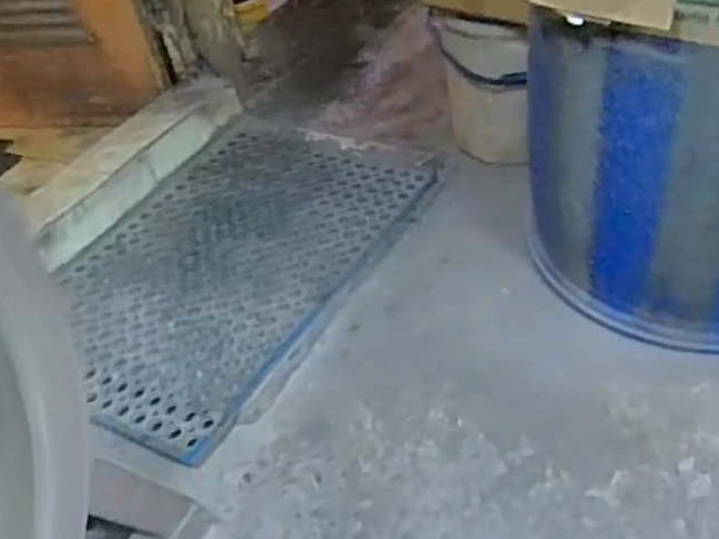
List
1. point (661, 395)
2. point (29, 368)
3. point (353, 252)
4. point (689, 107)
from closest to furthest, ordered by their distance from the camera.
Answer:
point (689, 107) < point (661, 395) < point (29, 368) < point (353, 252)

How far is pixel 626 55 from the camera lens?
0.830 meters

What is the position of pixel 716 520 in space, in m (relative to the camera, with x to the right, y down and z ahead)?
(0.398, 0.280, 0.849)

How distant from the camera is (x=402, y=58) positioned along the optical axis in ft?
5.796

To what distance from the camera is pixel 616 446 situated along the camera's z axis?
37.31 inches

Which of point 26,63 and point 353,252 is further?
point 26,63

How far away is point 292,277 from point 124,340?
0.860 feet

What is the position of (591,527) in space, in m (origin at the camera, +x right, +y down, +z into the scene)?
(0.263, 0.293, 0.871)

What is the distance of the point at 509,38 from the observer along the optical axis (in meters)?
1.241

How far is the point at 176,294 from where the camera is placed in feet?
4.032

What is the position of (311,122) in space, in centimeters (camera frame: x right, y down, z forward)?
(-9.4, -29.0, 155.2)

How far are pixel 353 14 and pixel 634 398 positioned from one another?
1.138m

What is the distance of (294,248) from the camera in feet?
4.150

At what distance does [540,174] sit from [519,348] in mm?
245

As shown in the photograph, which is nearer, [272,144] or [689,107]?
[689,107]

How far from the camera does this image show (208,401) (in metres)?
1.071

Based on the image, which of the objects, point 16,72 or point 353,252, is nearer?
point 353,252

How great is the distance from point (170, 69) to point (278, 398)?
75.9 centimetres

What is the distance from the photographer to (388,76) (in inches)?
66.83

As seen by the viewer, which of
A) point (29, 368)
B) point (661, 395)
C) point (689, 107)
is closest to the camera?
point (689, 107)

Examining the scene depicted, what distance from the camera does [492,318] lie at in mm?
1110

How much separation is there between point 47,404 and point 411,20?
1131mm

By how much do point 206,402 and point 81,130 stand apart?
0.741 meters
